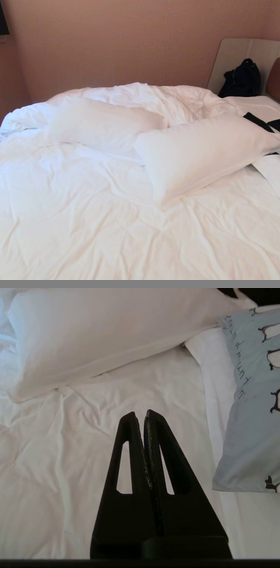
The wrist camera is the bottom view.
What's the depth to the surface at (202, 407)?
0.682 m.
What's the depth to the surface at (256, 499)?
0.444 m.
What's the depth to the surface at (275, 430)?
0.384 m.
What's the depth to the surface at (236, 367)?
0.563 m.
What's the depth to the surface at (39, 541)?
0.427 m.
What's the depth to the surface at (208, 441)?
0.598 m.
